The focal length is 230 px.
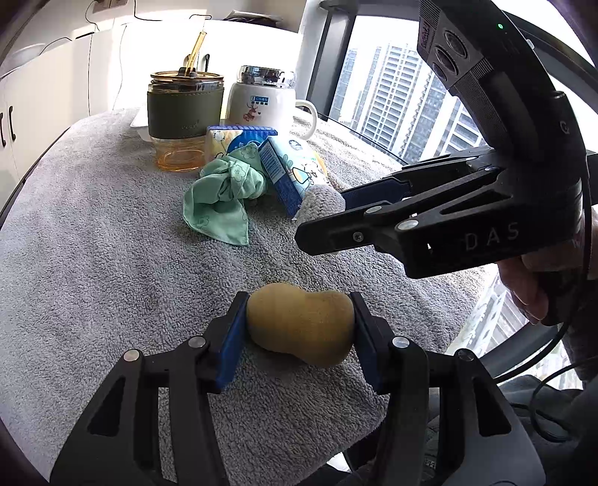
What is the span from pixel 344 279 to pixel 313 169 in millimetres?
101

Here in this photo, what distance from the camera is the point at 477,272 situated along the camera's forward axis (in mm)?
210

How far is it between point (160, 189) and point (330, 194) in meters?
0.17

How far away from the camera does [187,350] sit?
70 millimetres

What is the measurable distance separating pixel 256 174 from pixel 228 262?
2.73 inches

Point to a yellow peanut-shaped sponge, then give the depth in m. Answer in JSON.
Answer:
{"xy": [299, 329], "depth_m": 0.095}

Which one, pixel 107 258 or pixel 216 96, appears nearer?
pixel 107 258

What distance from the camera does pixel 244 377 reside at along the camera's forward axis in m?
0.10

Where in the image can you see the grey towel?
[93,243]

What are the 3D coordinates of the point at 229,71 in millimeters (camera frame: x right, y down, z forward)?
(-235, -581, 622)

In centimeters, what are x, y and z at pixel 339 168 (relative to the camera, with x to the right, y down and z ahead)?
(6.0, -10.0, 31.5)

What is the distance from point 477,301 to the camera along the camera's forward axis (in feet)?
0.57

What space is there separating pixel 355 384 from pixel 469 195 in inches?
4.34

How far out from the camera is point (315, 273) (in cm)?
16.4

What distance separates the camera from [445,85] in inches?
4.11

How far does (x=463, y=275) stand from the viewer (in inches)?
7.86

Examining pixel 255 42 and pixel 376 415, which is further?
pixel 255 42

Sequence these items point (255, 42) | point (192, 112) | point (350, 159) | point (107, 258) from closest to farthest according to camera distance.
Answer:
point (107, 258) → point (192, 112) → point (350, 159) → point (255, 42)

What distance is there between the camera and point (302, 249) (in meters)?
0.12
